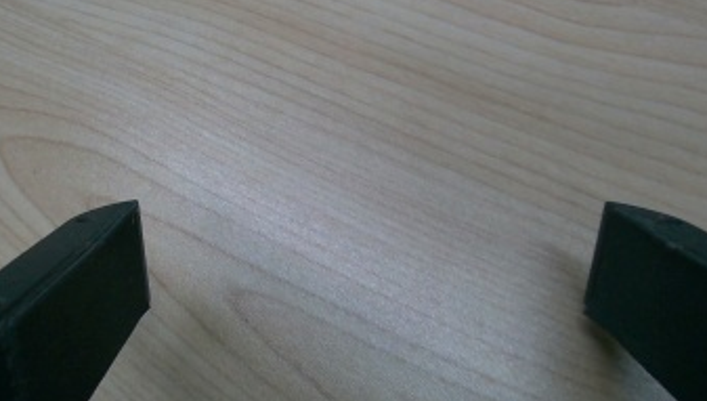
Q: What's the depth to point (290, 122), in millimeters?
A: 129 mm
Q: What's the depth to point (275, 57), in millimeters?
A: 139 mm
Q: What's the depth to point (676, 213), in millimeters?
A: 114 mm
Q: What's the depth to point (491, 303), in millimeters?
A: 106 mm
Q: What's the depth to point (678, 267), in millimeters?
A: 71 mm
Q: What's the depth to point (586, 227), in millimeters?
A: 113 mm
